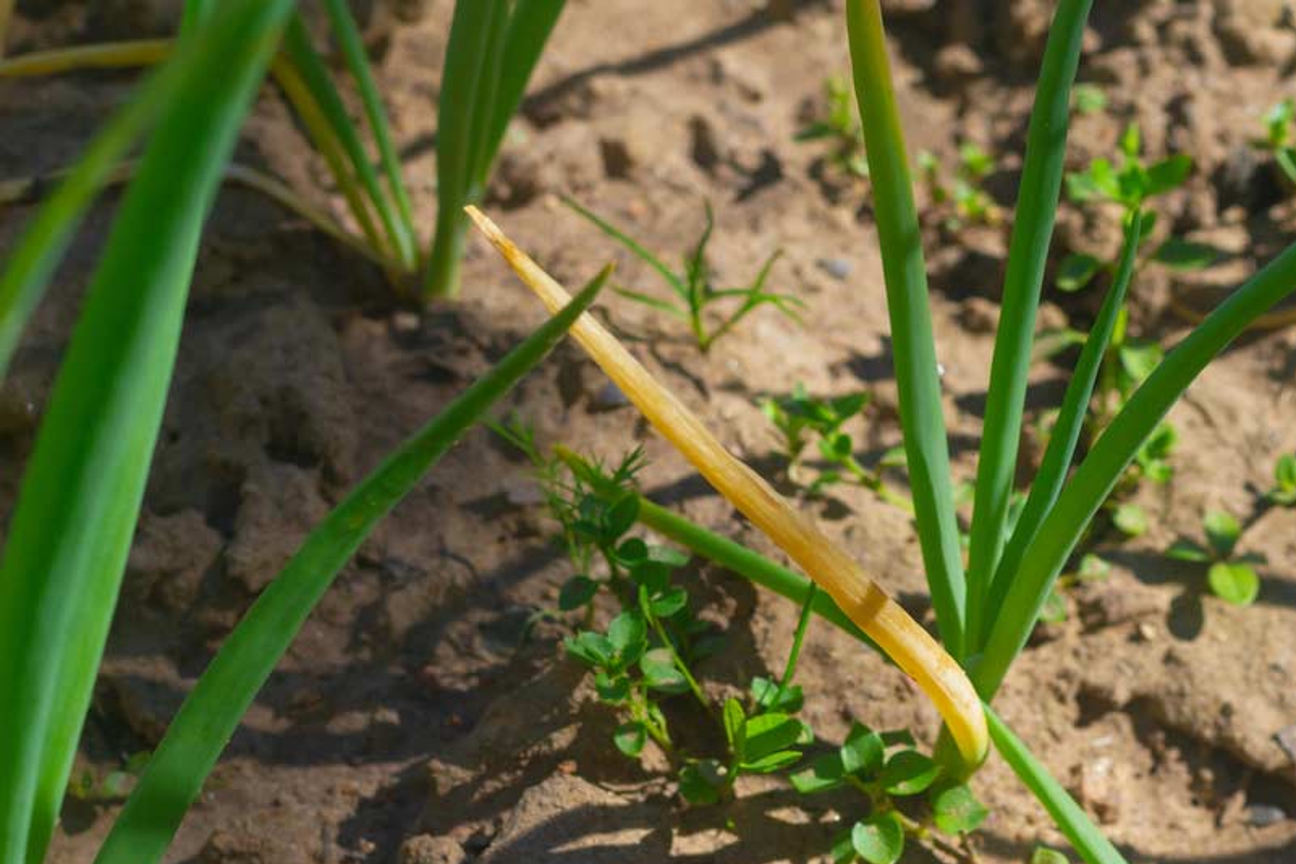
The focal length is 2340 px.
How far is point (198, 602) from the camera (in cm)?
50.2
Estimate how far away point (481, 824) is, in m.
0.47
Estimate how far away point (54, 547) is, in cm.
34.0
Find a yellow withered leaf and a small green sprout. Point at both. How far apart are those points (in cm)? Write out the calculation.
Yellow withered leaf: pixel (772, 516), depth ≈ 43.1 cm
Small green sprout: pixel (696, 282), depth ≈ 54.8 cm
Gap across the image ≈ 5.9 cm
Depth gap = 54.8 − 43.1 = 11.7 cm
Straight-line distance = √(gap across the image² + depth gap²) = √(5.9² + 11.7²) = 13.1 cm
